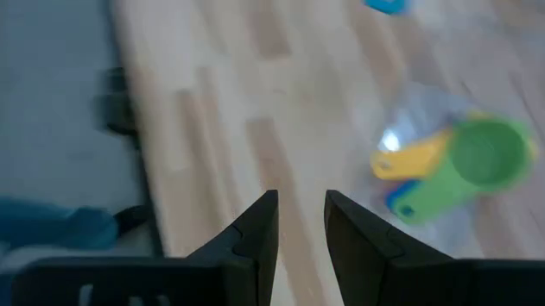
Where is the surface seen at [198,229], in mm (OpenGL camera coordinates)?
(-95, -99, -359)

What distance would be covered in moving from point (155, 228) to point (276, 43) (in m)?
0.300

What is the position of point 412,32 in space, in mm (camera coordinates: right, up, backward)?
(184, 159, -363)

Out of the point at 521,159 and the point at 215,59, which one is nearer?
the point at 521,159

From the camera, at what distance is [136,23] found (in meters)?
0.432

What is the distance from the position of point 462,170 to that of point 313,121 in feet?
0.567

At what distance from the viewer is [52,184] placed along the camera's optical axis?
134.4 cm

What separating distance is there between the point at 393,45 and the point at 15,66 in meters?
1.945

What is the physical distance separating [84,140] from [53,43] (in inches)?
23.66

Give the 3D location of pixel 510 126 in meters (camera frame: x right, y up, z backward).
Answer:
(0.231, 0.026, -0.265)

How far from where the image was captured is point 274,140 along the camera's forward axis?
0.365 m

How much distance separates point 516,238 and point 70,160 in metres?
1.635

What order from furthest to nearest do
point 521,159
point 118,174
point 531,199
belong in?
point 118,174
point 531,199
point 521,159

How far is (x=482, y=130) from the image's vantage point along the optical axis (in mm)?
275

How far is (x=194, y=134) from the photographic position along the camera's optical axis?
384 mm

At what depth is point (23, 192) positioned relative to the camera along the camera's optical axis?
1.358 m

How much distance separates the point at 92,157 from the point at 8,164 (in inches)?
18.38

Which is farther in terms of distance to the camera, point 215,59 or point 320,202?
point 215,59

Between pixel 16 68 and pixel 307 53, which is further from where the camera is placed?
pixel 16 68

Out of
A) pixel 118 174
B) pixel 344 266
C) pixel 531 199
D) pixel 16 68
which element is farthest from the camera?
pixel 16 68

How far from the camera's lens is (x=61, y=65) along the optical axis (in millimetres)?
1468

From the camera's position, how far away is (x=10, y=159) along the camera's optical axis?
1.405 metres

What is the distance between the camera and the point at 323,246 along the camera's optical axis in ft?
1.088
